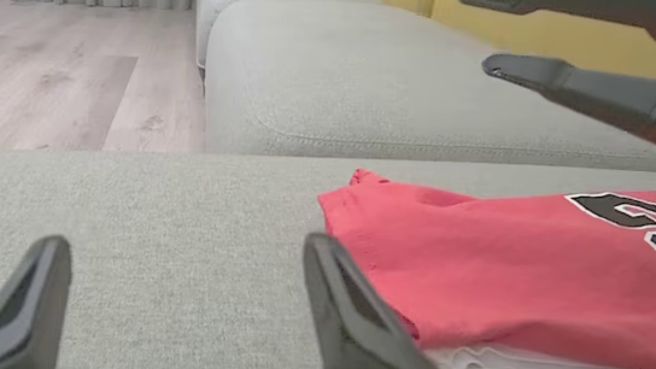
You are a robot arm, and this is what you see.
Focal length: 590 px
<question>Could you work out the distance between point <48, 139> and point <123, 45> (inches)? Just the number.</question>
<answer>46.7</answer>
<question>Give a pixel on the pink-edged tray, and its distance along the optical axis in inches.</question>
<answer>No pink-edged tray in this image</answer>
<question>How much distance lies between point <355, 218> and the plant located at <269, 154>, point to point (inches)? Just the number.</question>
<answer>Plant not found</answer>
